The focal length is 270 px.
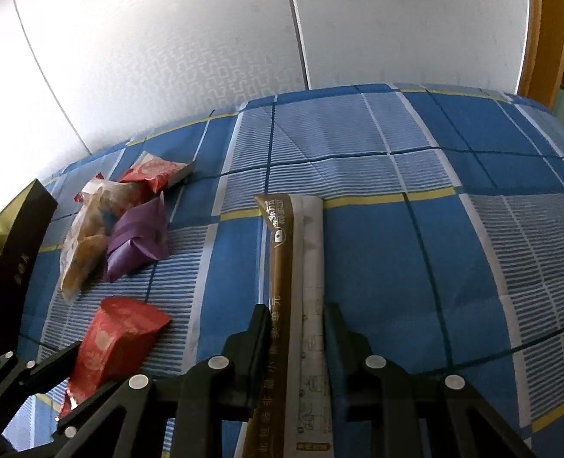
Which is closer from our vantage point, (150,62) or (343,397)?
(343,397)

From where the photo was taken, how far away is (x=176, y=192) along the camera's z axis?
0.21 metres

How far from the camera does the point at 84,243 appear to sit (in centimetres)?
15.5

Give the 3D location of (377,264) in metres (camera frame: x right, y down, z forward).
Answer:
(0.052, 0.019, 0.137)

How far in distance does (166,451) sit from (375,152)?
242 mm

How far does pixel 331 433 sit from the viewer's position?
0.09 meters

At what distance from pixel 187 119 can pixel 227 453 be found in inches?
13.42

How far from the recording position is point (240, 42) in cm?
26.9

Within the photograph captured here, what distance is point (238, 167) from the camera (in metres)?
0.21

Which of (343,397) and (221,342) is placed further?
(221,342)

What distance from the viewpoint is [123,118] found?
33.6 centimetres

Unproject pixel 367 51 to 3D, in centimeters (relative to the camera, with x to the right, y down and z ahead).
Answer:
(10.7, -23.2, 27.5)

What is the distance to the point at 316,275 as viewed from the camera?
5.07 inches

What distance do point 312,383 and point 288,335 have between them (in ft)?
0.08

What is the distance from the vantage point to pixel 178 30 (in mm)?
245

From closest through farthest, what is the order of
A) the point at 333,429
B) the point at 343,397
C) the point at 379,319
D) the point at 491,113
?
the point at 343,397
the point at 333,429
the point at 379,319
the point at 491,113

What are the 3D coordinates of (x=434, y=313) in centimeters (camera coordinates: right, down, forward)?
(7.6, 4.2, 11.1)

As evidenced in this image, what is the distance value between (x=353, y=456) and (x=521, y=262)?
143 mm

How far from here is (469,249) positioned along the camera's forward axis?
0.13 m

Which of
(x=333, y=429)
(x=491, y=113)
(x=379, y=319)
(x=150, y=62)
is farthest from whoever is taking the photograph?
(x=150, y=62)

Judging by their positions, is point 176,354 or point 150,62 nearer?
point 176,354

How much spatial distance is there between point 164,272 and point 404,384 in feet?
0.51

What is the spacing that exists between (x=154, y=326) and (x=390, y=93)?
30.1cm
